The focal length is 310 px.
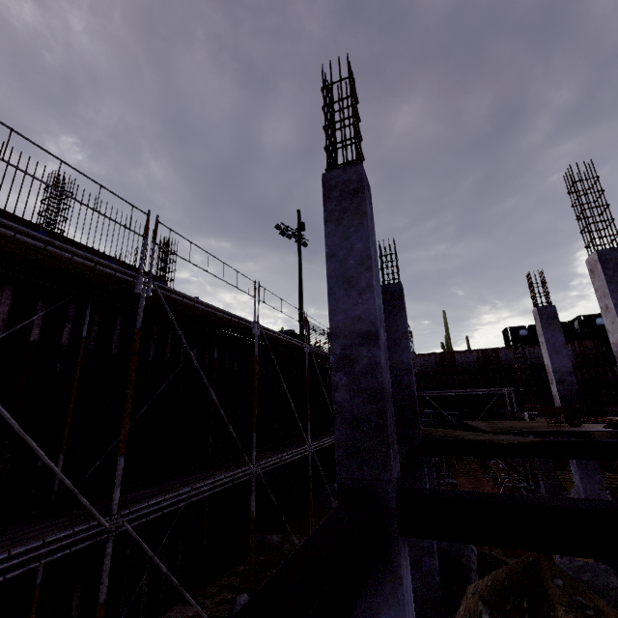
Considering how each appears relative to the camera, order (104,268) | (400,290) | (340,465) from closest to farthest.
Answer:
1. (340,465)
2. (104,268)
3. (400,290)

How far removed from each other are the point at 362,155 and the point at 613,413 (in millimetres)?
22329

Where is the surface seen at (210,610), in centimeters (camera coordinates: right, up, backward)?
(-261, -803, -823)

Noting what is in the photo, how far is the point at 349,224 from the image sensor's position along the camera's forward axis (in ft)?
13.6

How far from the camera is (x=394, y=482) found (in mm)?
3230

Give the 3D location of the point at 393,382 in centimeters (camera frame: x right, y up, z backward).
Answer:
(223, -195, -815)

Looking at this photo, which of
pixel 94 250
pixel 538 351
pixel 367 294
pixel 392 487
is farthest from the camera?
pixel 538 351

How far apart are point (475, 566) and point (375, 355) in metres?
8.88

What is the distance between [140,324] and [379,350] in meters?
4.34

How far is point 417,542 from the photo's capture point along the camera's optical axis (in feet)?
23.2

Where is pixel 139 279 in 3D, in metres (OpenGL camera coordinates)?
(-3.12, 0.54, -5.69)

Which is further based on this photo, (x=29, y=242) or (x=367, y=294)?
(x=29, y=242)

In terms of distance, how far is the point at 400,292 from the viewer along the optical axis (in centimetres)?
870

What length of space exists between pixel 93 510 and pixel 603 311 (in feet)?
35.4

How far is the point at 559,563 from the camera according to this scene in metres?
9.82

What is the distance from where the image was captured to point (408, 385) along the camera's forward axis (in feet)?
26.2

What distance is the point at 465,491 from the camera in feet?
10.6

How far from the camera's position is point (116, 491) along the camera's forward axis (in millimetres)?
4785

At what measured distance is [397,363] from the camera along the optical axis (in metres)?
8.24

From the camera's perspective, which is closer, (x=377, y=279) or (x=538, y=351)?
(x=377, y=279)

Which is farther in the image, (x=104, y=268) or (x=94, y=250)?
(x=94, y=250)

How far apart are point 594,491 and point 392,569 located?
440 inches

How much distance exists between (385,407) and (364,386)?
0.32m
